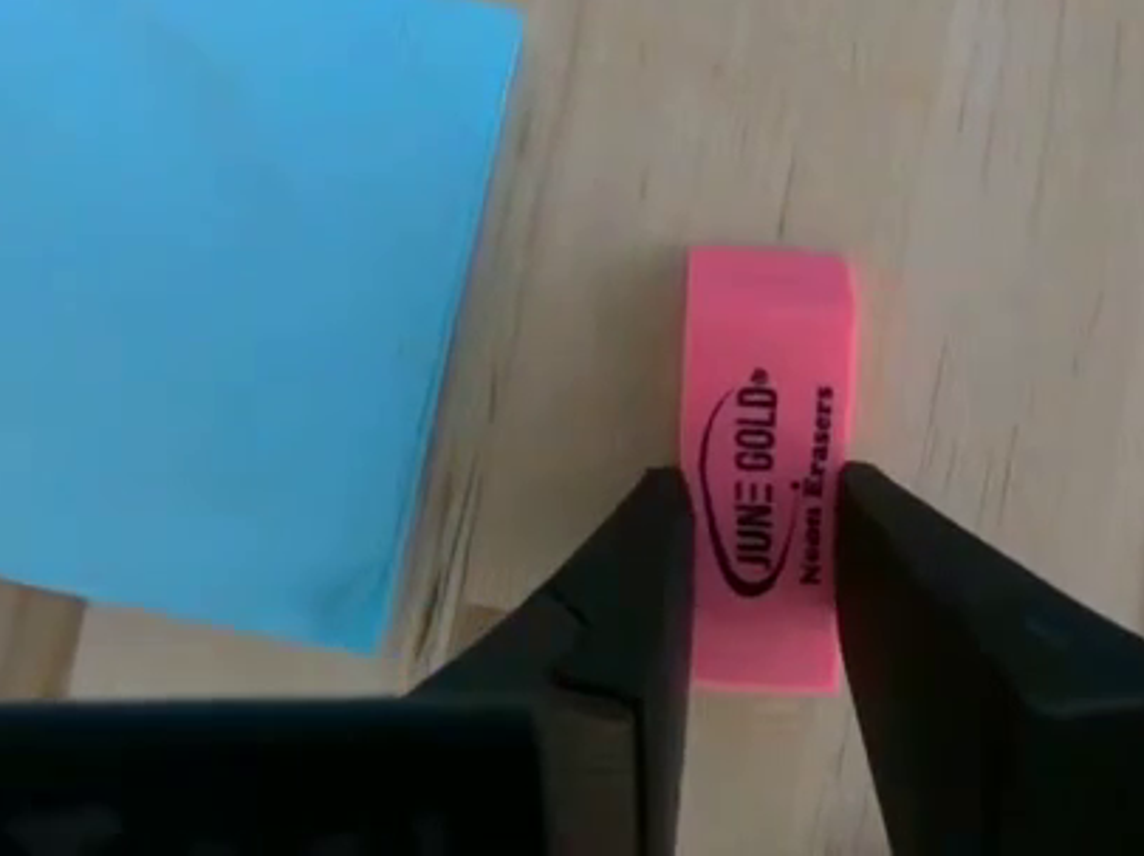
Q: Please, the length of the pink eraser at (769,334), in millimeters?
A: It's 43 mm long.
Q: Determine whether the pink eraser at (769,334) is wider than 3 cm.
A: no
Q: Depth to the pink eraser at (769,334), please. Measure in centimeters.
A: Roughly 8.7 cm from the viewpoint.
